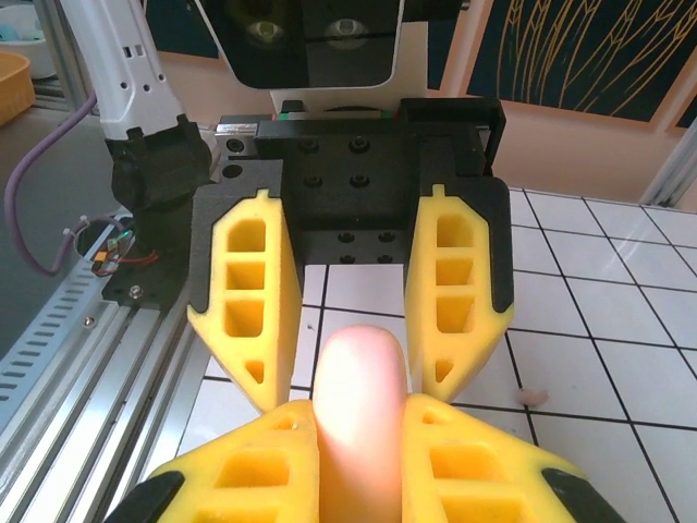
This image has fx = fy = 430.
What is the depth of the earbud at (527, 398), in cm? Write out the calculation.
Physical size ≈ 3.2 cm
Opposite edges: (515, 397), (547, 400)
Size in the image = √((547 − 515)² + (400 − 397)²) = 32 px
Distance from the camera = focal length × physical size ÷ size in the image = 430 × 3.2 ÷ 32 = 43.0 cm
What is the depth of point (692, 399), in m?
0.429
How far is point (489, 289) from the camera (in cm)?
11.7
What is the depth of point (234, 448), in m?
0.070
